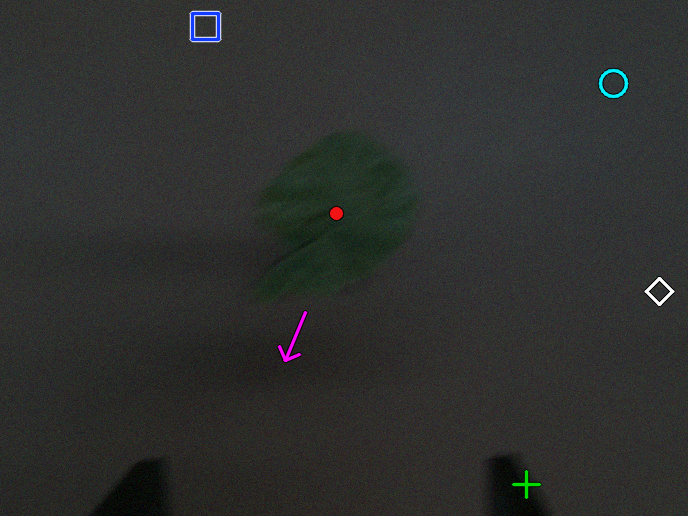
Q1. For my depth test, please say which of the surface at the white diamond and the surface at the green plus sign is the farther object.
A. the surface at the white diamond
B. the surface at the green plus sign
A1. A

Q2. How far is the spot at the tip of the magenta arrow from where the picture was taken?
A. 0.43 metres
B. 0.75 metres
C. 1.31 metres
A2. A

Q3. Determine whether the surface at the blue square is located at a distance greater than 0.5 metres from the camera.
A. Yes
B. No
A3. B

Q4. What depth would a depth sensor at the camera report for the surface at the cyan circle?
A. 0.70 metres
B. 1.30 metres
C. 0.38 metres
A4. C

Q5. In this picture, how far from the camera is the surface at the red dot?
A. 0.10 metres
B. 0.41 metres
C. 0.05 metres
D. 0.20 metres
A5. B

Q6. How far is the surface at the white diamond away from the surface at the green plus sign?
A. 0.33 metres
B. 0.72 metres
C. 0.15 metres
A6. A

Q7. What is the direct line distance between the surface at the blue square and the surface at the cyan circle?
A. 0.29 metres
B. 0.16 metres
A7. A

